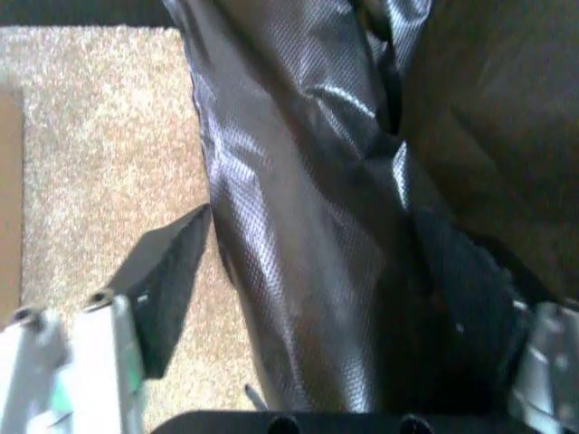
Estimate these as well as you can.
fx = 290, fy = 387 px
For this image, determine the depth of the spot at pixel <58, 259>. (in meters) 0.311 m
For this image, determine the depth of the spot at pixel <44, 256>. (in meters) 0.308 m
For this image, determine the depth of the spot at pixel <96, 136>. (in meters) 0.344 m
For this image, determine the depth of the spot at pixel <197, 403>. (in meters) 0.313 m
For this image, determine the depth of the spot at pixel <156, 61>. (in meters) 0.376 m
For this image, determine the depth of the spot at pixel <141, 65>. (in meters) 0.370 m
